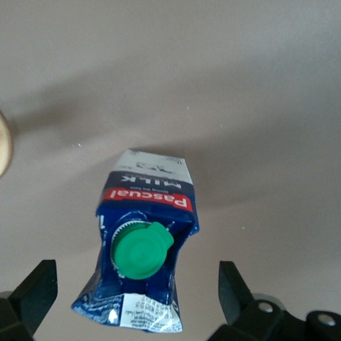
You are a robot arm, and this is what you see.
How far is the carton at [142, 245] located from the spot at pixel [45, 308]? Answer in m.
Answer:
About 0.058 m
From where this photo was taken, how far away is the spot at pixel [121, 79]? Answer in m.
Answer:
About 0.315 m
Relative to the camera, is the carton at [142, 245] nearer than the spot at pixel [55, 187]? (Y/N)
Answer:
Y
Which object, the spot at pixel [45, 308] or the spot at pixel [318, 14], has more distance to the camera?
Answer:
The spot at pixel [318, 14]
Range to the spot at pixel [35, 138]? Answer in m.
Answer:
About 0.327 m
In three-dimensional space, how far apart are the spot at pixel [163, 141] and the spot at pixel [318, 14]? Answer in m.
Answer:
About 0.218 m
